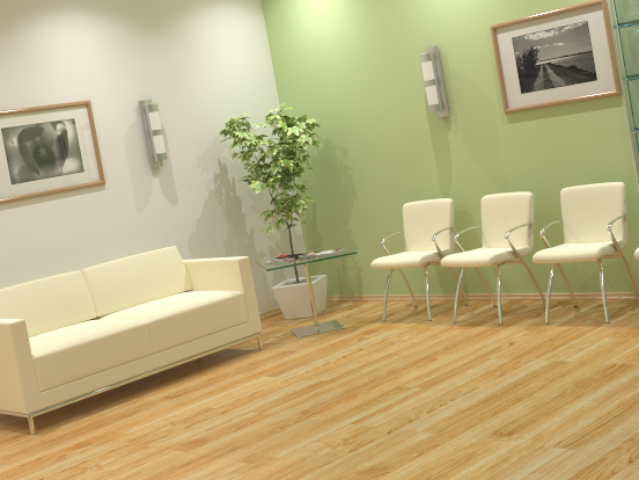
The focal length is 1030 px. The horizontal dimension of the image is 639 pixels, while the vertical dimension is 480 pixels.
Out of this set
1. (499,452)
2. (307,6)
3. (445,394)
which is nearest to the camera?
(499,452)

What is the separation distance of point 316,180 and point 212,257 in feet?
4.18

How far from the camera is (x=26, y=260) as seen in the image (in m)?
7.84

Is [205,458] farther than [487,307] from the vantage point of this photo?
No

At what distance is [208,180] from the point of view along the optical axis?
29.9 feet

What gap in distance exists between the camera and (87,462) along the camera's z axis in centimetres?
585

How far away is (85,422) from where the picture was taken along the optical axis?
677cm

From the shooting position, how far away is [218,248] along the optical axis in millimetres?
9158

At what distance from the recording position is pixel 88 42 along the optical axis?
8298 millimetres

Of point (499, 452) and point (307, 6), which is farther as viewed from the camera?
point (307, 6)

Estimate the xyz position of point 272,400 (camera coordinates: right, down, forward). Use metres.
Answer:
(-0.29, 1.00, 6.49)

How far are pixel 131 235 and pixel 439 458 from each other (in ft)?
14.2

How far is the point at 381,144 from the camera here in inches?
353

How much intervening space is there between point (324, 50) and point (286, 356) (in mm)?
3005

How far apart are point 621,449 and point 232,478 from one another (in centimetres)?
185

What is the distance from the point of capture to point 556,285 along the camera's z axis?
802cm

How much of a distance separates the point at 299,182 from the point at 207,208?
3.57 feet

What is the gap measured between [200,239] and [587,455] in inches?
198

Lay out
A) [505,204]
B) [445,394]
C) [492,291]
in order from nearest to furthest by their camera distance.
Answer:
[445,394] < [505,204] < [492,291]

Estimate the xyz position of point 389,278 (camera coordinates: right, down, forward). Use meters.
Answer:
(0.57, 0.31, 8.37)

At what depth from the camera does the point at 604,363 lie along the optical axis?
19.8 feet

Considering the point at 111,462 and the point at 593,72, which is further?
the point at 593,72

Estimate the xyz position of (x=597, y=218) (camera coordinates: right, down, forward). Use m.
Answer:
(1.99, -0.16, 7.41)
